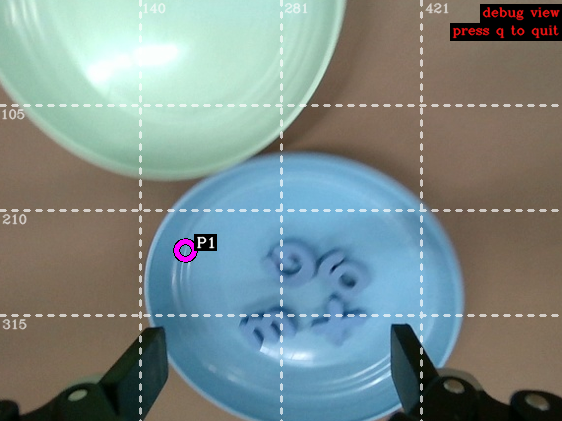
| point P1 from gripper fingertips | 4.4 inches. |
